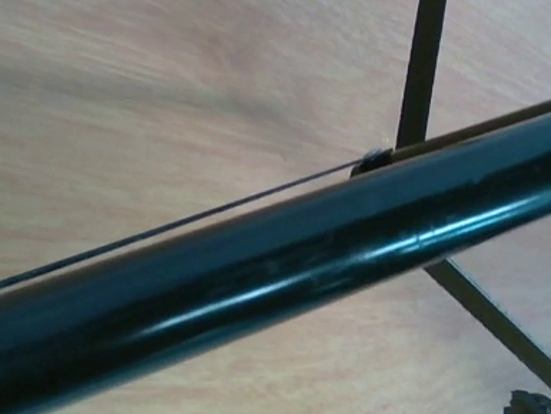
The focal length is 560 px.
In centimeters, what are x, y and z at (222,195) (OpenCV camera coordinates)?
(-1.8, -0.4, 19.3)

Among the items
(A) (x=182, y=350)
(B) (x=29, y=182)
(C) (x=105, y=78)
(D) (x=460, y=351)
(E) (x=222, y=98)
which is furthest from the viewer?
(D) (x=460, y=351)

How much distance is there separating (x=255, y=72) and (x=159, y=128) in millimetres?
53

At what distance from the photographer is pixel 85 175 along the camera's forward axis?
0.160 m

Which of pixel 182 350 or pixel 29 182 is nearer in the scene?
pixel 182 350

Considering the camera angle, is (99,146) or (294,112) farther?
(294,112)

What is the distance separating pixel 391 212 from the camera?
0.068 m

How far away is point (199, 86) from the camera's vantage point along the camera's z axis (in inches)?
7.70

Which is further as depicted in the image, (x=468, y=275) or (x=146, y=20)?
(x=468, y=275)

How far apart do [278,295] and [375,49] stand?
23.5cm

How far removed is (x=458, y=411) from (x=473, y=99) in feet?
0.588

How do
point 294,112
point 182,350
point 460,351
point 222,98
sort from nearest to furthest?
point 182,350, point 222,98, point 294,112, point 460,351

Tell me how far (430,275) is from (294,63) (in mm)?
119

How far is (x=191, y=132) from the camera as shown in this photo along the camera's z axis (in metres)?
0.189

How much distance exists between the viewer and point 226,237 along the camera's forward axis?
0.211 ft

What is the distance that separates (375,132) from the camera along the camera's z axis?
0.262 meters

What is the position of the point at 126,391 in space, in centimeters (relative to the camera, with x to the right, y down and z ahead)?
(-4.2, 5.2, 15.5)

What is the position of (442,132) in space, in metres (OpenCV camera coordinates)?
(0.090, -0.040, 0.305)

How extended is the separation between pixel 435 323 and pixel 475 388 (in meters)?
0.045

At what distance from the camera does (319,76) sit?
0.242m

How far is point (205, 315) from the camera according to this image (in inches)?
2.40

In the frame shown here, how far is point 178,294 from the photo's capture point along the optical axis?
60mm

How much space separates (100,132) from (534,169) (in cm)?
12.7
